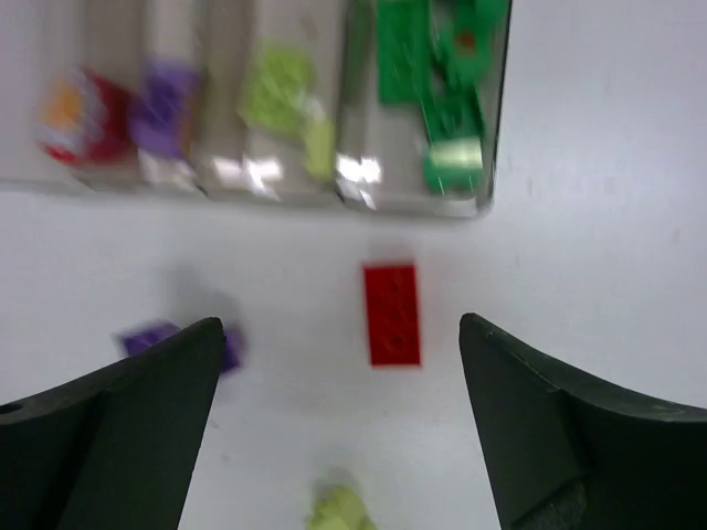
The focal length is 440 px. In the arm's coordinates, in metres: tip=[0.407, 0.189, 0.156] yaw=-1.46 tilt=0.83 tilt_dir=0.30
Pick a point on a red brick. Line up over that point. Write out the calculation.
Red brick: at (392, 314)
Where the gripper would land: (389, 287)
Gap right in the image ≈ 0.002 m
Gap up in the image ≈ -0.015 m
Image right, in the arm's axes = (cos(yaw), sin(yaw)) = (cos(-1.46), sin(-1.46)) = (0.111, -0.994)
Image up, in the arm's axes = (-sin(yaw), cos(yaw)) = (0.994, 0.111)
Move = gap right × image right + gap up × image up = 0.002 × (0.111, -0.994) + (-0.015) × (0.994, 0.111) = (-0.015, -0.004) m
New position = tip + move = (0.407, 0.189) + (-0.015, -0.004) = (0.392, 0.185) m
Length of the move = √((-0.015)² + (-0.004)²) = 0.016 m
Already lined up (within 0.02 m)? 0.016 < 0.02, so yes
